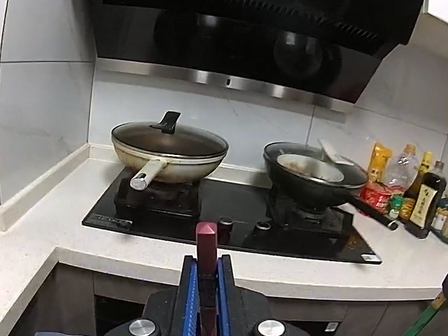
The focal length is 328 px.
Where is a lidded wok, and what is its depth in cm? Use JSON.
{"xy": [169, 153], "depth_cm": 77.5}
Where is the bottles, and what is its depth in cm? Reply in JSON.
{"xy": [414, 190], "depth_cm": 99.8}
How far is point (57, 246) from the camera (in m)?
0.613
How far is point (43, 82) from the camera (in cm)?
71.2
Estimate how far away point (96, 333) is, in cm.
72.2
